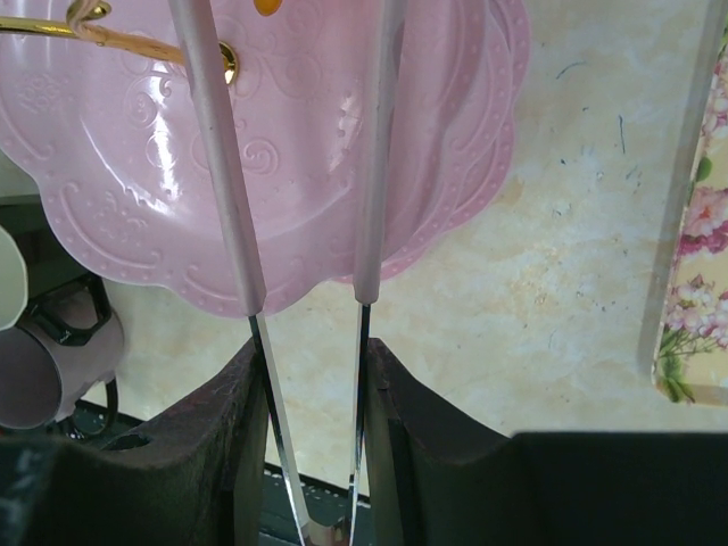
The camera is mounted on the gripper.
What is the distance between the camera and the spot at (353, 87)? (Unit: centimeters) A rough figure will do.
14 centimeters
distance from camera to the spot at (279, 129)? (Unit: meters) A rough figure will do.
0.15 meters
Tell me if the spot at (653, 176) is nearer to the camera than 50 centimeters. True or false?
true
